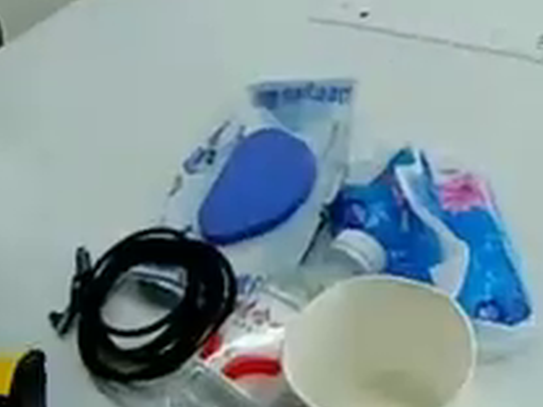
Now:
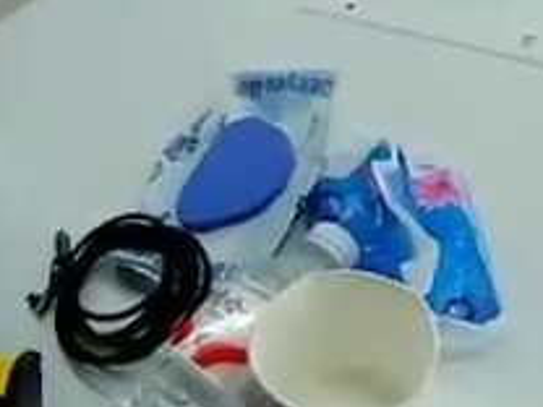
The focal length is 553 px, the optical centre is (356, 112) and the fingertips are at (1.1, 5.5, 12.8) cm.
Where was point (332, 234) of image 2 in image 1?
[358, 241]
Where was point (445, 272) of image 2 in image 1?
[474, 275]
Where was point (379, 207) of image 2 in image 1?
[405, 213]
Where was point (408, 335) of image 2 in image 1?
[444, 339]
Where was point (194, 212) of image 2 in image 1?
[216, 224]
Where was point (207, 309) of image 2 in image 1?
[234, 321]
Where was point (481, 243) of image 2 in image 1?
[509, 246]
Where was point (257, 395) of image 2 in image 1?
[291, 406]
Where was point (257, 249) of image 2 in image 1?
[282, 259]
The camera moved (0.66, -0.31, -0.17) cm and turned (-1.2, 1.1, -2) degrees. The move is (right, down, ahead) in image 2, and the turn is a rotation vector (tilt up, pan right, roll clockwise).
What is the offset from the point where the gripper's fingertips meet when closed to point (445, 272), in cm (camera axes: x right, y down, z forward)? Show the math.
Match in image 1: (474, 275)
Lens distortion: too large to triangulate
Depth by eye ≈ 30.4 cm
Right of the camera ≈ 5.1 cm
Down from the camera ≈ 9.2 cm
Offset = (right, down, depth) - fingertips = (5.1, 9.2, 30.4) - (1.1, 5.5, 12.8) = (4.0, 3.7, 17.6) cm
Would the fingertips close on that exact spot? no
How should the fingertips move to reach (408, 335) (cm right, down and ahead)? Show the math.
Match in image 1: (444, 339)
Lens distortion: too large to triangulate
Depth by eye ≈ 23.2 cm
Right of the camera ≈ 2.3 cm
Down from the camera ≈ 10.0 cm
Offset = (right, down, depth) - fingertips = (2.3, 10.0, 23.2) - (1.1, 5.5, 12.8) = (1.2, 4.5, 10.4) cm
Would the fingertips close on that exact spot? no
